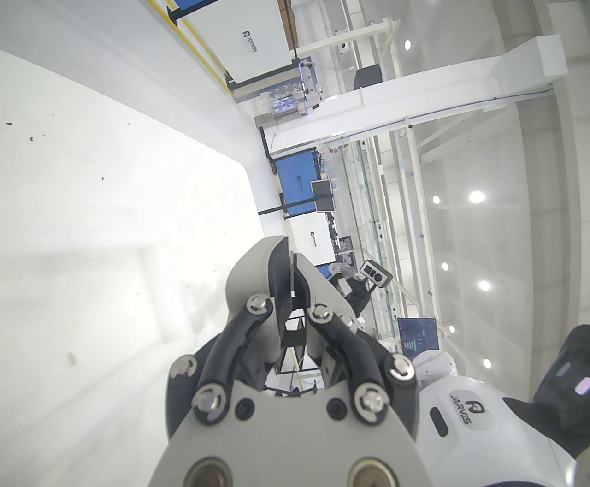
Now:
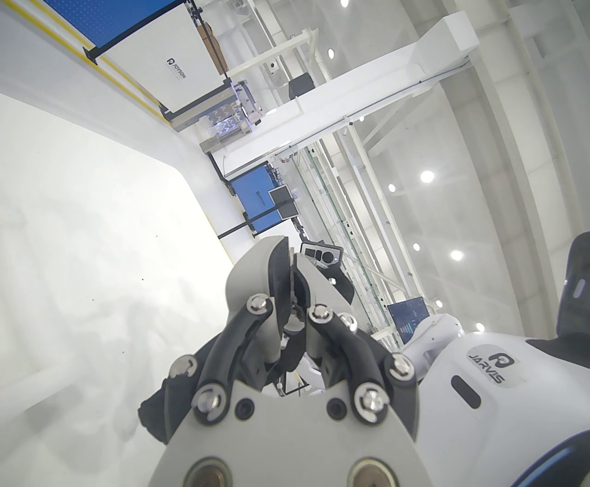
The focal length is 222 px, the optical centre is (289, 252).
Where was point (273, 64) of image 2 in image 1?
[344, 45]
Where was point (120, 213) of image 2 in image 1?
[205, 215]
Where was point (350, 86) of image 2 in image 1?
[420, 85]
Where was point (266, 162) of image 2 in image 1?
[314, 148]
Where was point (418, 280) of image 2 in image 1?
[436, 301]
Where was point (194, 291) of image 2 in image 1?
hidden
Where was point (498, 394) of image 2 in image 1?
[462, 432]
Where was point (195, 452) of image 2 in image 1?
on the gripper
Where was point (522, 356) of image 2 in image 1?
[492, 409]
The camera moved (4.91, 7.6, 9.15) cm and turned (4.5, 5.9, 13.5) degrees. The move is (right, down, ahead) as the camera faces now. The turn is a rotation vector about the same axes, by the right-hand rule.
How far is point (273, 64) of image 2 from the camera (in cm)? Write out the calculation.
In image 1: (344, 45)
Lens distortion: too large to triangulate
Estimated depth: about 458.8 cm
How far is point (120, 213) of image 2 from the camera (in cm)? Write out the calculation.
In image 1: (205, 215)
Lens distortion: too large to triangulate
Estimated depth: about 37.0 cm
